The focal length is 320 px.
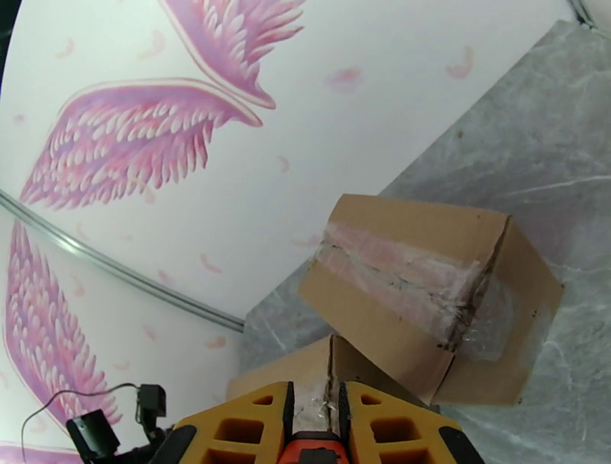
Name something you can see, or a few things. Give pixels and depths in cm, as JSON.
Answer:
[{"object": "knife", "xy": [313, 452], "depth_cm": 5.5}]

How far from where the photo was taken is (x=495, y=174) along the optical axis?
0.397 meters

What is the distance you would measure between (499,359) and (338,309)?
15.2cm

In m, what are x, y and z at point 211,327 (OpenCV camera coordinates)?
(-0.305, 0.280, 0.892)

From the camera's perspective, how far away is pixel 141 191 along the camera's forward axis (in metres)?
0.636

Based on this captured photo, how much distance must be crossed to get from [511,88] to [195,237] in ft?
2.390

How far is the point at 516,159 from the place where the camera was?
37.0 cm

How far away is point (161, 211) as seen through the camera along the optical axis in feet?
2.210

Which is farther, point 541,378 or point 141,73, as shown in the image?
point 141,73

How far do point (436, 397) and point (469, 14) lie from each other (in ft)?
1.764

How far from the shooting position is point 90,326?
2.150ft

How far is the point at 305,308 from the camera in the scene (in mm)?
667

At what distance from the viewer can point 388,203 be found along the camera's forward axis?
11.65 inches

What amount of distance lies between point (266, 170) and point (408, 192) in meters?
0.265

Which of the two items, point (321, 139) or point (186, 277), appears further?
point (186, 277)

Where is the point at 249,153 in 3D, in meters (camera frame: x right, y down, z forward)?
(-0.121, -0.147, 0.582)

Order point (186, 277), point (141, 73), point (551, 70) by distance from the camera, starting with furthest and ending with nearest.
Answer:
1. point (186, 277)
2. point (141, 73)
3. point (551, 70)

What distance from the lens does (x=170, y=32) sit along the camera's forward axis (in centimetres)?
41.6
